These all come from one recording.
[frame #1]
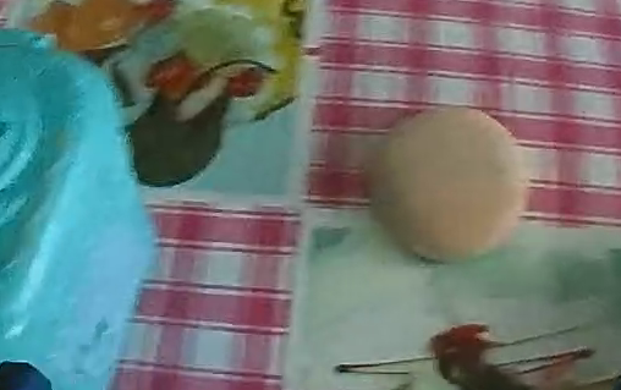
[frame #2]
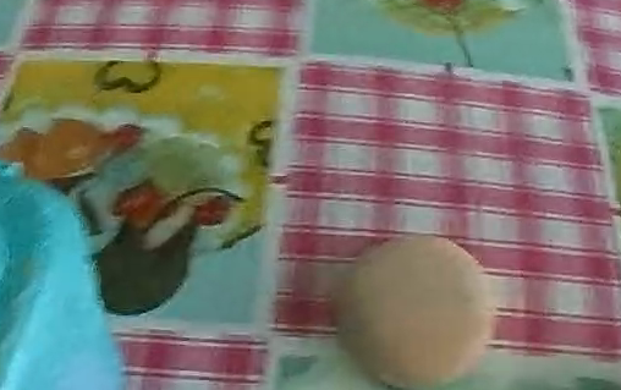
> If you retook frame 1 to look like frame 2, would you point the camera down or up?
Up
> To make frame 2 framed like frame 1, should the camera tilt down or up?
Down
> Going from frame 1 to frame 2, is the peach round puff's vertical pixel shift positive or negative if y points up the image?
Negative
